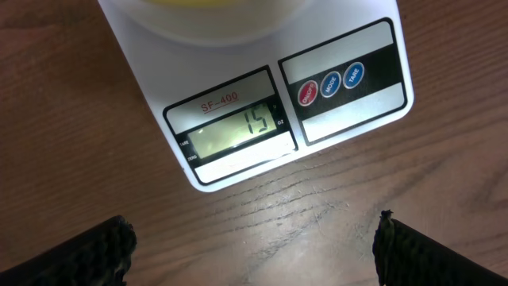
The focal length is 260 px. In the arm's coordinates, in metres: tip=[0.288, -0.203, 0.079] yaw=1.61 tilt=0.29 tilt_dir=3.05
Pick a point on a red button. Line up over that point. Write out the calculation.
Red button: at (307, 92)
Where the gripper would land: (249, 175)
Offset right in the image ≈ 0.034 m
Offset up in the image ≈ 0.053 m
Image right, in the arm's axes = (cos(yaw), sin(yaw)) = (cos(1.61), sin(1.61)) = (-0.039, 0.999)
Image up, in the arm's axes = (-sin(yaw), cos(yaw)) = (-0.999, -0.039)
Move = offset right × image right + offset up × image up = 0.034 × (-0.039, 0.999) + 0.053 × (-0.999, -0.039) = (-0.054, 0.032) m
New position = tip + move = (0.288, -0.203) + (-0.054, 0.032) = (0.234, -0.171) m
Distance to move = √((-0.054)² + 0.032²) = 0.063 m
Lined up before the move (within 0.02 m)? 0.063 ≥ 0.02, so no
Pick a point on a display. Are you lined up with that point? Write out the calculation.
Display: at (251, 123)
Where the gripper would land: (249, 175)
Offset right in the image ≈ 0.000 m
Offset up in the image ≈ 0.034 m
Image right, in the arm's axes = (cos(yaw), sin(yaw)) = (cos(1.61), sin(1.61)) = (-0.039, 0.999)
Image up, in the arm's axes = (-sin(yaw), cos(yaw)) = (-0.999, -0.039)
Move = offset right × image right + offset up × image up = 0.000 × (-0.039, 0.999) + 0.034 × (-0.999, -0.039) = (-0.034, -0.001) m
New position = tip + move = (0.288, -0.203) + (-0.034, -0.001) = (0.254, -0.204) m
Distance to move = √((-0.034)² + (-0.001)²) = 0.034 m
Lined up (within 0.02 m)? 0.034 ≥ 0.02, so no
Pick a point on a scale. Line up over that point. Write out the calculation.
Scale: at (262, 94)
Where the gripper would land: (249, 175)
Offset right in the image ≈ 0.007 m
Offset up in the image ≈ 0.052 m
Image right, in the arm's axes = (cos(yaw), sin(yaw)) = (cos(1.61), sin(1.61)) = (-0.039, 0.999)
Image up, in the arm's axes = (-sin(yaw), cos(yaw)) = (-0.999, -0.039)
Move = offset right × image right + offset up × image up = 0.007 × (-0.039, 0.999) + 0.052 × (-0.999, -0.039) = (-0.052, 0.005) m
New position = tip + move = (0.288, -0.203) + (-0.052, 0.005) = (0.236, -0.198) m
Distance to move = √((-0.052)² + 0.005²) = 0.052 m
Lined up before the move (within 0.02 m)? 0.052 ≥ 0.02, so no
